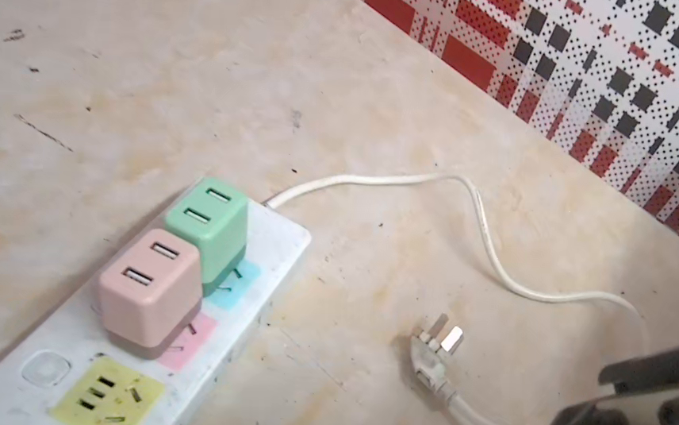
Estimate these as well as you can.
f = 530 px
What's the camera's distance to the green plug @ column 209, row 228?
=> 30 centimeters.
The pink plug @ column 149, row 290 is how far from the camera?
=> 27 centimeters, roughly.
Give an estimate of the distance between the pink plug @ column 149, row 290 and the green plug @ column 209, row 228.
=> Around 4 centimeters, point to point.
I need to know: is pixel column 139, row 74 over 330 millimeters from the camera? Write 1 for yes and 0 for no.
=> 1
